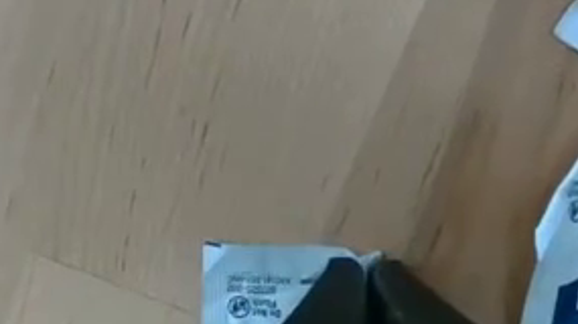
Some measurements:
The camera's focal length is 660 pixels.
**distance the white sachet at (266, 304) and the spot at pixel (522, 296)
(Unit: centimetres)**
3.8 cm

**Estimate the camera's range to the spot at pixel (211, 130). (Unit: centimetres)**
9.3 cm

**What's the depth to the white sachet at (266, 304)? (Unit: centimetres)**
10.0 cm

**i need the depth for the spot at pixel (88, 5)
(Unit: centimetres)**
8.9 cm

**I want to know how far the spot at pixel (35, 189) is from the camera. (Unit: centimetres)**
9.7 cm

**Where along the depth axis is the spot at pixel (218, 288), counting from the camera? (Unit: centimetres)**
9.9 cm

